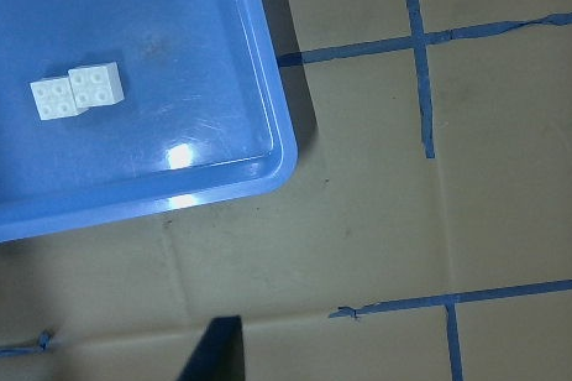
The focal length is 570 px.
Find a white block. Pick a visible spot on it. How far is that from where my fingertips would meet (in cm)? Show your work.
Where the fingertips would meet: at (414, 326), depth ≈ 16.0 cm
White block: at (95, 84), depth ≈ 46.4 cm
Ahead = object depth - fingertip depth = 46.4 - 16.0 = 30.4 cm
Right of the fingertips ≈ -23.5 cm
Down from the fingertips ≈ -8.5 cm
Total distance = √(ahead² + right² + down²) = √(30.4² + (-23.5)² + (-8.5)²) = 39.4 cm
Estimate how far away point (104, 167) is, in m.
0.504
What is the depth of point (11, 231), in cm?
48.9
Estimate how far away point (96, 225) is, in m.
0.520
